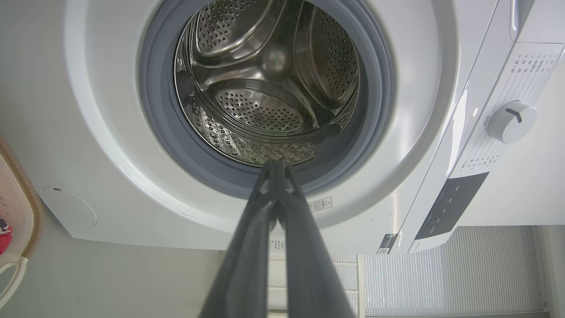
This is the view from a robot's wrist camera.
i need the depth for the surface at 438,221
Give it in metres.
0.398 metres or so.
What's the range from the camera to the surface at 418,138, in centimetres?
The camera is 30.8 centimetres from the surface at 418,138.
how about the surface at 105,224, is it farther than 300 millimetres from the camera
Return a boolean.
True
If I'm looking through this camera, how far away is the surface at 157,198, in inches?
The camera is 15.0 inches from the surface at 157,198.
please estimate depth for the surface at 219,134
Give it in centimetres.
Estimated at 66.1 centimetres.
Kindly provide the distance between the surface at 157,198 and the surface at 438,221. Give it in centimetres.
Around 51.2 centimetres, point to point.
